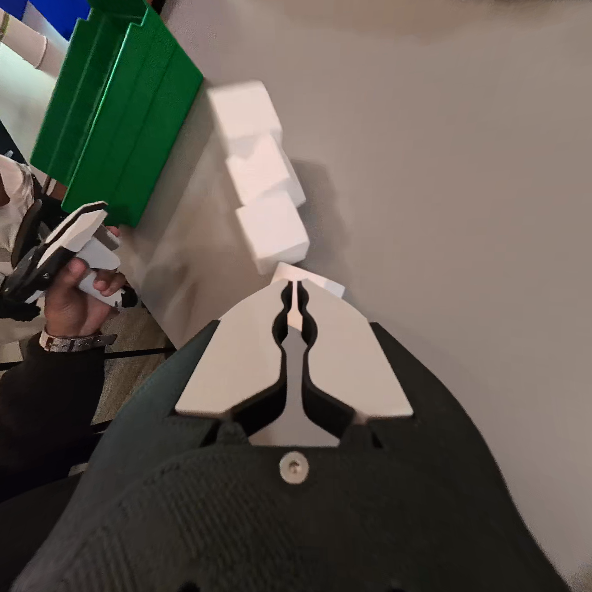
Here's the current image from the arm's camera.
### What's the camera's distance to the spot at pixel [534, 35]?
18.7 cm.

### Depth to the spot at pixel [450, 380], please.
18.9 cm.

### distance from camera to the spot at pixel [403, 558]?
4.0 cm.

